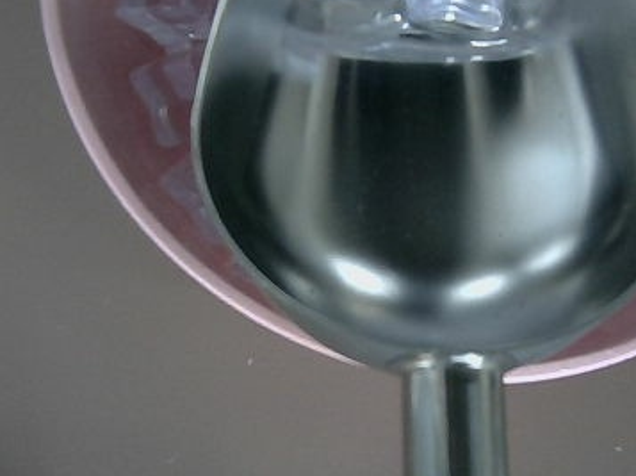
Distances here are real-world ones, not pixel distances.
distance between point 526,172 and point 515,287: 1.6 cm.
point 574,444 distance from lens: 26.8 cm.
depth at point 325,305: 11.5 cm.
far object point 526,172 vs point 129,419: Point 129,419.
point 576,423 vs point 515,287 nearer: Point 515,287.
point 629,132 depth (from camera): 11.7 cm.
